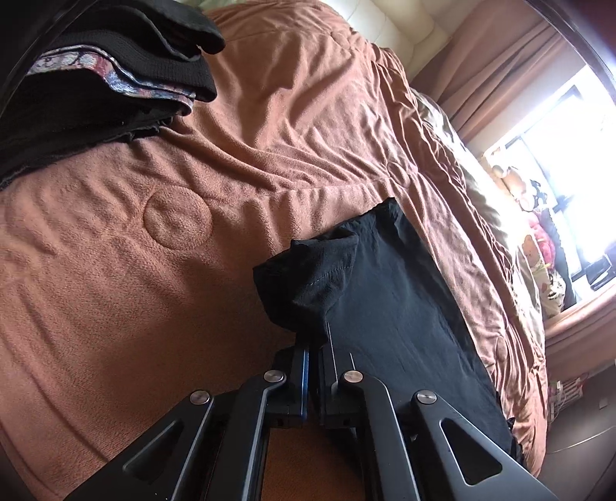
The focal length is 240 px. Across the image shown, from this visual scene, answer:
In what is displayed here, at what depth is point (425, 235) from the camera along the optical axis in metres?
0.317

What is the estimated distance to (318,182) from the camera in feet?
0.798

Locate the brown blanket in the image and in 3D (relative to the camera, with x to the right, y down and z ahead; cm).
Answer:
(116, 301), at (-10.4, 1.8, 9.6)

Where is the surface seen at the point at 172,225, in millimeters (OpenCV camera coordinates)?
(-89, -27, 135)

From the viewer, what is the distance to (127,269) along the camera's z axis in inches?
4.20

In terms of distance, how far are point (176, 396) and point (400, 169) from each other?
1.403ft

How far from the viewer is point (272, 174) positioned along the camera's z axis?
20.8 centimetres

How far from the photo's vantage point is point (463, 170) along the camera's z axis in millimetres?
594

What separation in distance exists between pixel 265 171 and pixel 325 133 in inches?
6.39

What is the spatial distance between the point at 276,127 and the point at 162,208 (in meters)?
0.183

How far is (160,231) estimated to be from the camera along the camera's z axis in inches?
5.10

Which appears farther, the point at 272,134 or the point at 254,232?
the point at 272,134

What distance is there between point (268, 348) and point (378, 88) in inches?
22.07

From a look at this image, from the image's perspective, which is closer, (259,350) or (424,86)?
(259,350)

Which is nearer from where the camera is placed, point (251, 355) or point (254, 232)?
point (251, 355)

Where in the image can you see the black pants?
(400, 308)

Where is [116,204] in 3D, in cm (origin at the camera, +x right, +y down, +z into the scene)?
(-13.0, -4.3, 11.6)

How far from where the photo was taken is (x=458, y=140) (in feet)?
2.633

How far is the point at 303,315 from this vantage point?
11.4 centimetres
